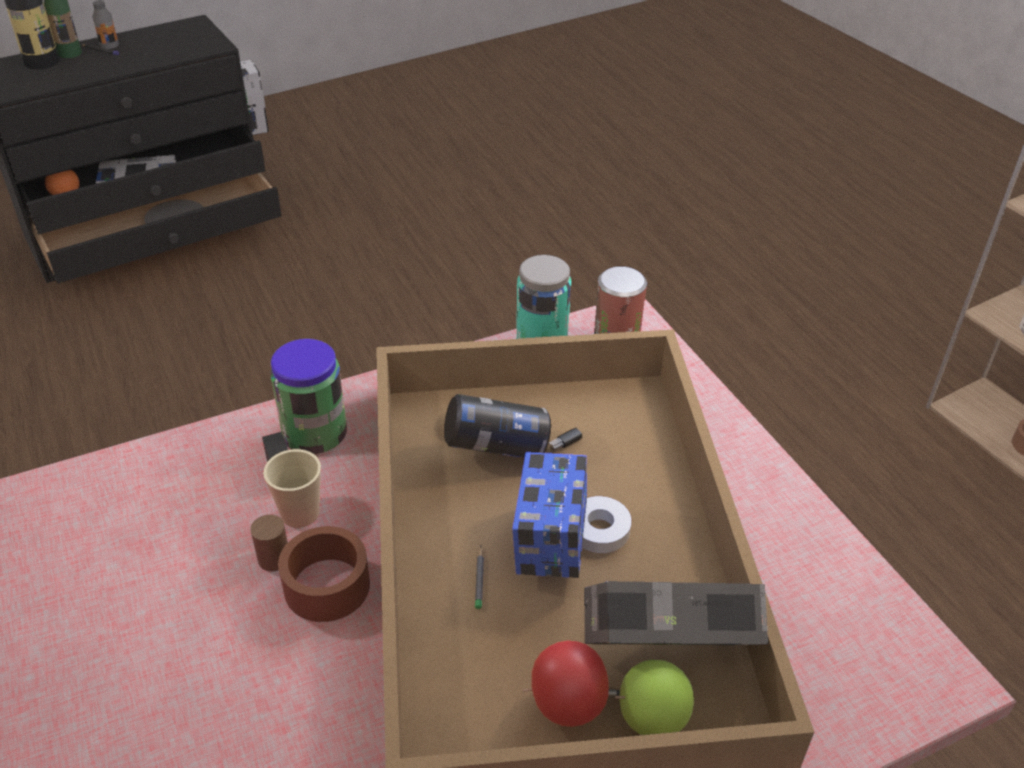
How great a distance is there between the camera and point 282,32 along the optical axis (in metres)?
3.688

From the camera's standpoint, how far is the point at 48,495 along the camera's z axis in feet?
4.273

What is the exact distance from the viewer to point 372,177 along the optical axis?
11.120 feet

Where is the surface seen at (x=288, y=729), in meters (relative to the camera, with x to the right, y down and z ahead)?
(-0.226, 0.349, 1.073)

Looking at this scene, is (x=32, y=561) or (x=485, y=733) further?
(x=32, y=561)

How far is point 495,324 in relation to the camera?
9.325 feet

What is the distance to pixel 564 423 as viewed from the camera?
4.601ft

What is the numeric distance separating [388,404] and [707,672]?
0.501 meters

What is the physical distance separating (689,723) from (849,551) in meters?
0.314

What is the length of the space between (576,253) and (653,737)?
221.9cm

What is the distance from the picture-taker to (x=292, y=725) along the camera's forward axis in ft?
3.531

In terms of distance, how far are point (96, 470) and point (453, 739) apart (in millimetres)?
591

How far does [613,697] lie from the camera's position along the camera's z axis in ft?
3.611

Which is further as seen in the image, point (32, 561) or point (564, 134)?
point (564, 134)

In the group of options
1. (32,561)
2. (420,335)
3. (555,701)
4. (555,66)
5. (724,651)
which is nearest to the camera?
(555,701)

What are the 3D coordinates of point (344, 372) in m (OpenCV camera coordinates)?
(-0.425, -0.029, 2.692)

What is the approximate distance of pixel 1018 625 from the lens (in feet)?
7.033
